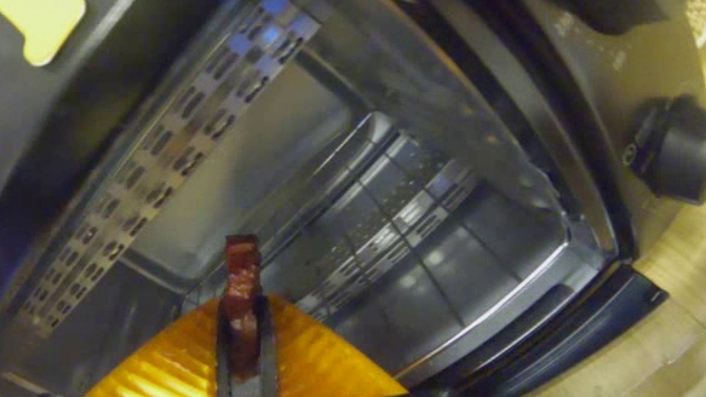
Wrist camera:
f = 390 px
<question>I need to know which of the surface at (497, 358) and the surface at (55, 36) is farther from the camera.</question>
<answer>the surface at (55, 36)</answer>
<question>I need to know which of the surface at (471, 309) and the surface at (21, 64) is farther from the camera.</question>
<answer>the surface at (21, 64)</answer>
<question>I need to know which of the surface at (476, 317) and the surface at (11, 42) is farther from the camera.</question>
<answer>the surface at (11, 42)</answer>
<question>Checking: how far is the surface at (491, 329) from my camera right now?</question>
<answer>5.6 inches</answer>
<question>how far is the surface at (471, 309) from the surface at (21, 64) in real life</question>
<answer>20.8 inches</answer>
<question>Distance between the surface at (491, 329) and the surface at (55, 36) please</question>
<answer>20.3 inches</answer>
